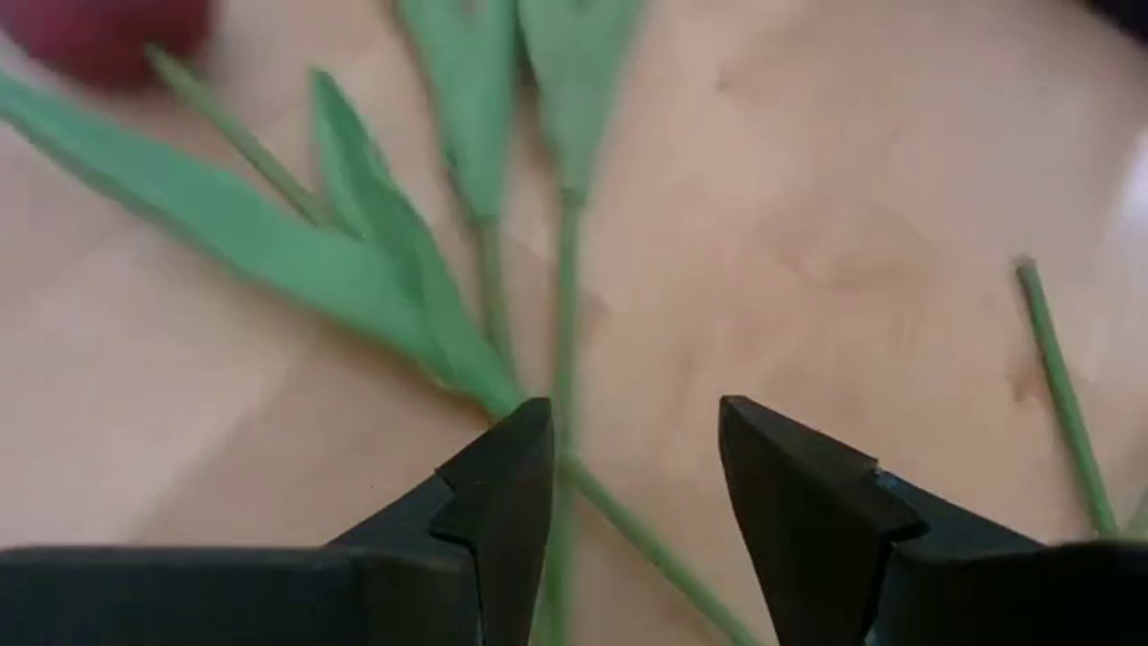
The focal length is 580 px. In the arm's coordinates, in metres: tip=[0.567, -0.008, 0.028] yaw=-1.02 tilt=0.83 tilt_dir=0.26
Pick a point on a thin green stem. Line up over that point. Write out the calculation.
Thin green stem: pixel (564, 341)
Spot straight below the gripper: (591, 457)
Error right in the picture ≈ -0.007 m
Error up in the picture ≈ 0.027 m
Picture right, in the arm's axes = (cos(yaw), sin(yaw)) = (cos(-1.02), sin(-1.02)) = (0.523, -0.852)
Picture up, in the arm's axes = (-sin(yaw), cos(yaw)) = (0.852, 0.523)
Move = error right * picture right + error up * picture up = -0.007 * (0.523, -0.852) + 0.027 * (0.852, 0.523) = (0.019, 0.020) m
New position = tip + move = (0.567, -0.008) + (0.019, 0.020) = (0.586, 0.012) m
Distance to move = sqrt(0.019^2 + 0.020^2) = 0.028 m
Lined up to begin with (within 0.02 m)? 0.028 >= 0.02, so no
